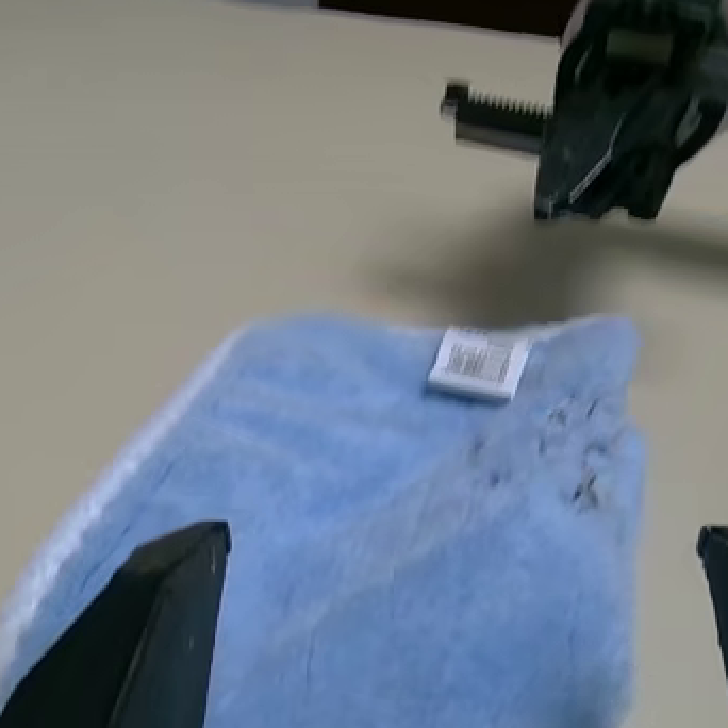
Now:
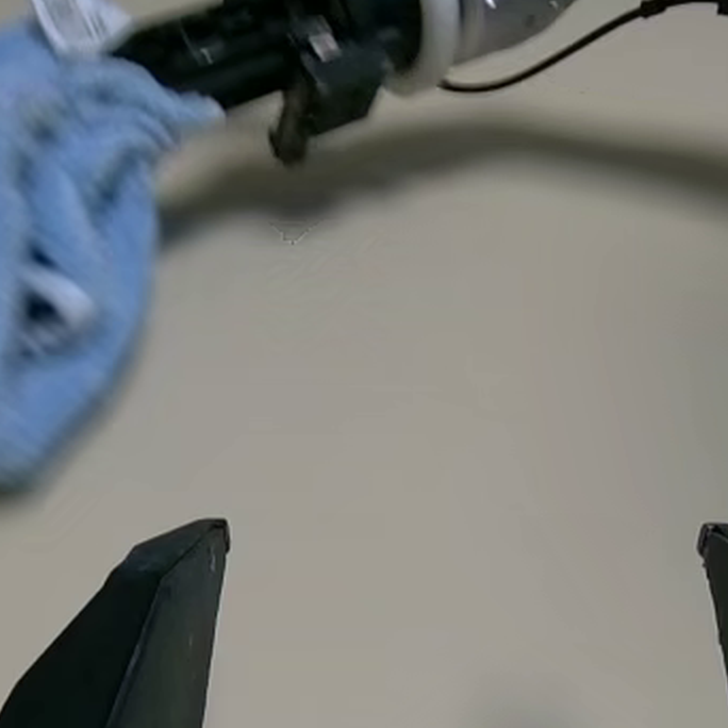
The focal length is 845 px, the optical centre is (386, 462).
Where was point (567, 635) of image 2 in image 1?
out of view
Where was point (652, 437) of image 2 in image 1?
out of view
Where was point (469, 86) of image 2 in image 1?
hidden
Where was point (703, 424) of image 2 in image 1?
out of view
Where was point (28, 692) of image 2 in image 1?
on the gripper
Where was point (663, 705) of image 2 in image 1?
out of view
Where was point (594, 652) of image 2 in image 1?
out of view
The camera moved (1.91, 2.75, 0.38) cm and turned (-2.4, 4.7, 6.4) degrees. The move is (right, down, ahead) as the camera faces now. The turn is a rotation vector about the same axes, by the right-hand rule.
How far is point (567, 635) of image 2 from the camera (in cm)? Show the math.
In image 1: out of view, so can't triangulate
Depth by eye ≈ 18.9 cm
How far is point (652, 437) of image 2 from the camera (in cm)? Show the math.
In image 1: out of view, so can't triangulate
Depth by eye ≈ 23.8 cm
